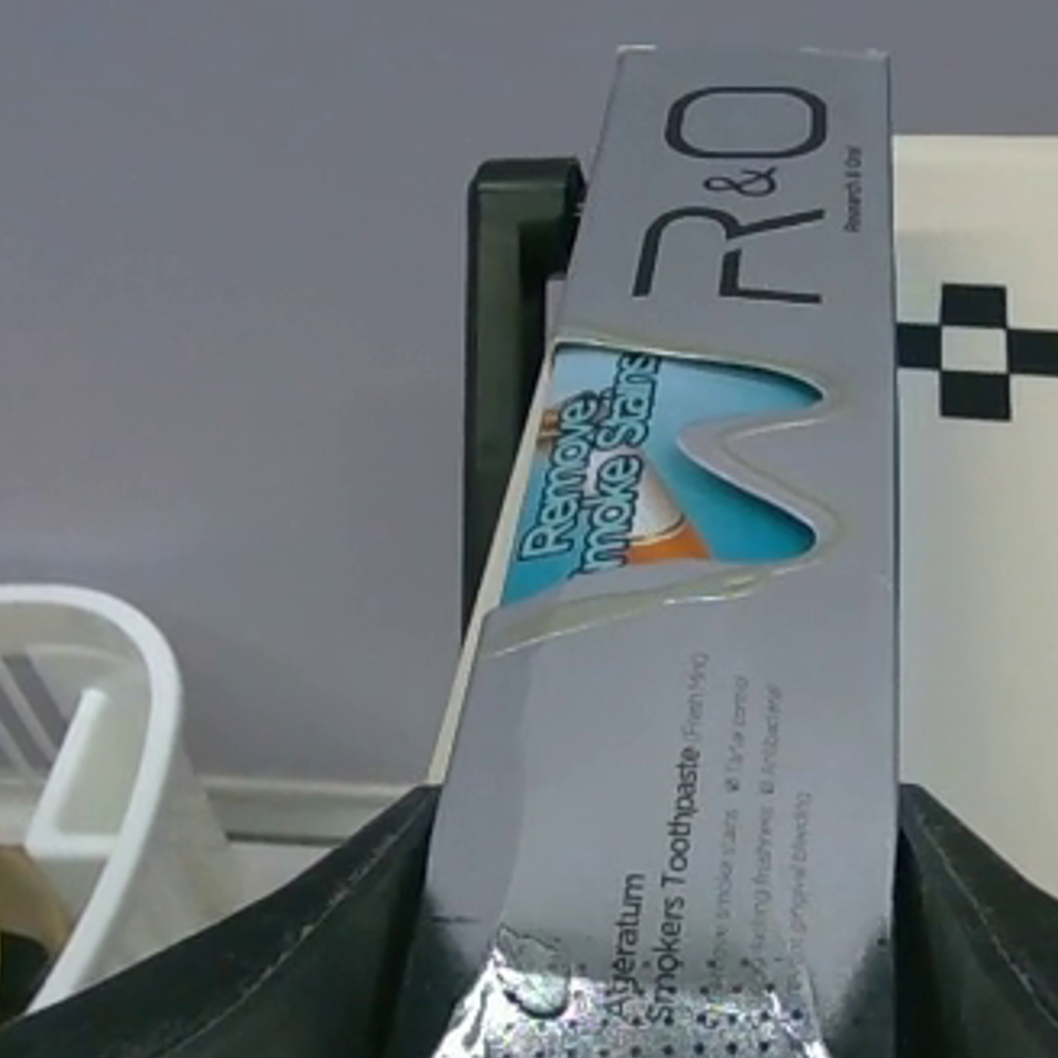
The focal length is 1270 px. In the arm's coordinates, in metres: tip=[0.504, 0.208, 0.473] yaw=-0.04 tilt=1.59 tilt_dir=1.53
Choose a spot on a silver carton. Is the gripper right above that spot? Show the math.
Silver carton: pixel (649, 998)
Where the gripper would land: (666, 816)
Error right in the picture ≈ 0.001 m
Error up in the picture ≈ -0.034 m
Picture right, in the arm's axes = (cos(yaw), sin(yaw)) = (cos(-0.04), sin(-0.04)) = (0.999, -0.040)
Picture up, in the arm's axes = (-sin(yaw), cos(yaw)) = (0.040, 0.999)
Move = error right * picture right + error up * picture up = 0.001 * (0.999, -0.040) + (-0.034) * (0.040, 0.999) = (0.000, -0.034) m
Target = tip + move = (0.504, 0.208) + (0.000, -0.034) = (0.504, 0.174) m
Distance to move = sqrt(0.000^2 + (-0.034)^2) = 0.034 m
Lined up (within 0.02 m)? 0.034 >= 0.02, so no
